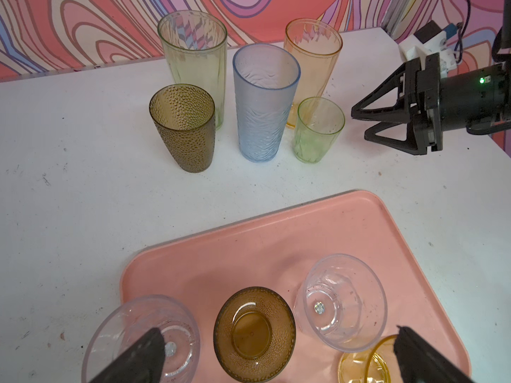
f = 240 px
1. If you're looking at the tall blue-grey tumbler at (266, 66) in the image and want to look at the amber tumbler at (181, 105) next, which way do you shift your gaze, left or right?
Left.
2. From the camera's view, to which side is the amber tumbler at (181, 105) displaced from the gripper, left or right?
Left.
